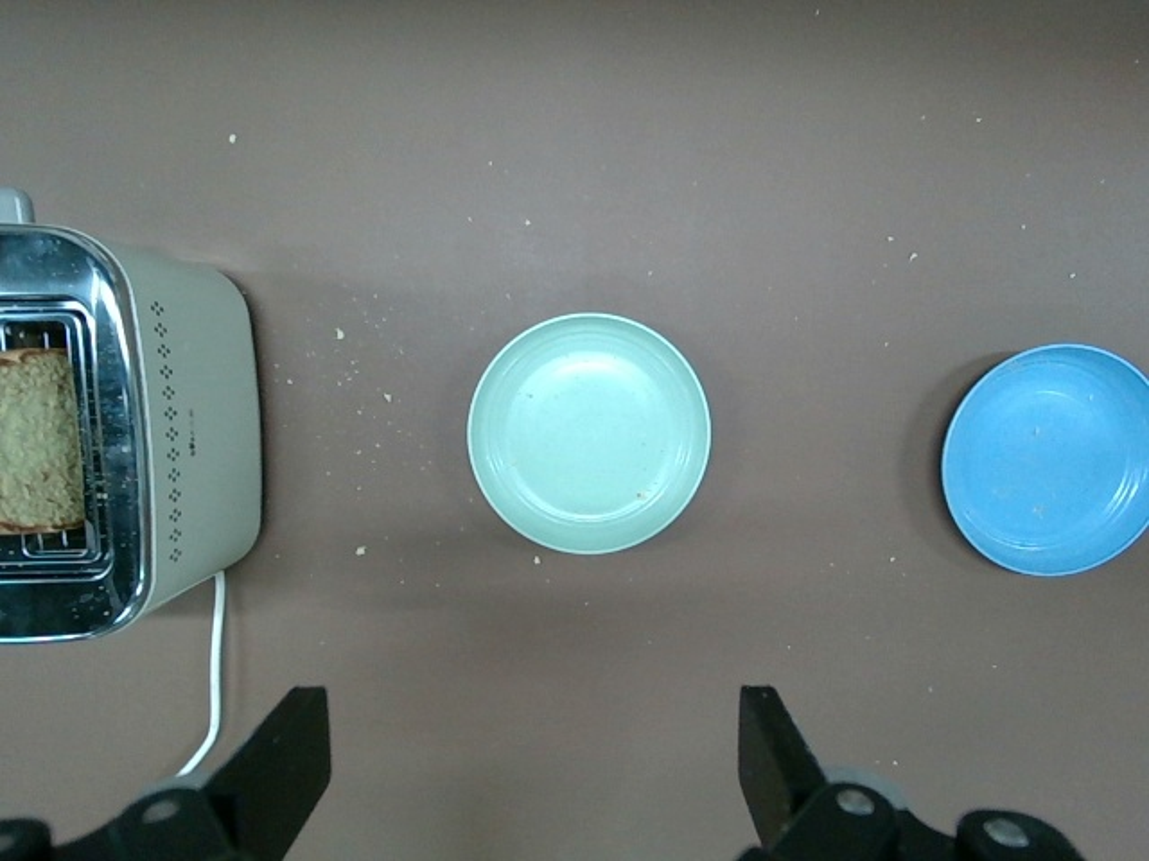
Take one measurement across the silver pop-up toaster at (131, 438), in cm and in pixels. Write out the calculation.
Actual size ≈ 23.0 cm
Opposite edges: (131, 248), (131, 621)
Apparent size = 621 - 248 = 373 px
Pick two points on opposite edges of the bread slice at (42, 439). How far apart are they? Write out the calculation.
Actual size ≈ 10.6 cm
Opposite edges: (42, 348), (42, 531)
Apparent size = 531 - 348 = 183 px
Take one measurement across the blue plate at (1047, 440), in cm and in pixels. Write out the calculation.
Actual size ≈ 19.3 cm
Opposite edges: (1045, 347), (1045, 574)
Apparent size = 574 - 347 = 227 px
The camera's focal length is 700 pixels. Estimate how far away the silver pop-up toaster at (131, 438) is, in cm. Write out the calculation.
Distance = focal length * actual size / apparent size = 700 * 23.0 / 373 = 43.2 cm
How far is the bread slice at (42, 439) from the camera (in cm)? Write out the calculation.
Distance = focal length * actual size / apparent size = 700 * 10.6 / 183 = 40.5 cm
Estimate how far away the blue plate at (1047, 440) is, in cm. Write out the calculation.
Distance = focal length * actual size / apparent size = 700 * 19.3 / 227 = 59.5 cm
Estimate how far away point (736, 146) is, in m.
0.57
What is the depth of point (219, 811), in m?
0.11
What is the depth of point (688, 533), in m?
0.60
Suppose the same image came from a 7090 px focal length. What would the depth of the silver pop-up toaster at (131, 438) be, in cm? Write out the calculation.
Distance = focal length * actual size / apparent size = 7090 * 23.0 / 373 = 437.2 cm
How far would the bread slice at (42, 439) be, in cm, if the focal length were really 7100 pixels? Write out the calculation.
Distance = focal length * actual size / apparent size = 7100 * 10.6 / 183 = 411.3 cm
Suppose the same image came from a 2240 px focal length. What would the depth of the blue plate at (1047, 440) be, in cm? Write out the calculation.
Distance = focal length * actual size / apparent size = 2240 * 19.3 / 227 = 190.4 cm
